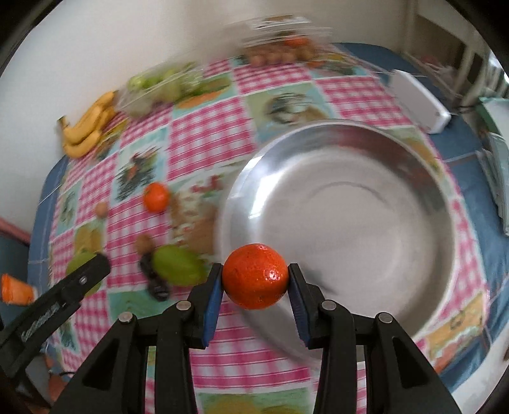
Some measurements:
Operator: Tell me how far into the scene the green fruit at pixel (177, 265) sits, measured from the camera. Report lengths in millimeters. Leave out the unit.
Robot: 166
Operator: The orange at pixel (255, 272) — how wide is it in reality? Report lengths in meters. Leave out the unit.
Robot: 0.038
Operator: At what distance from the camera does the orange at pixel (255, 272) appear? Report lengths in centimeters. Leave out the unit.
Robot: 10.2
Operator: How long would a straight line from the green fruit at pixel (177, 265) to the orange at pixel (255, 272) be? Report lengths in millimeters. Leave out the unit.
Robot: 96
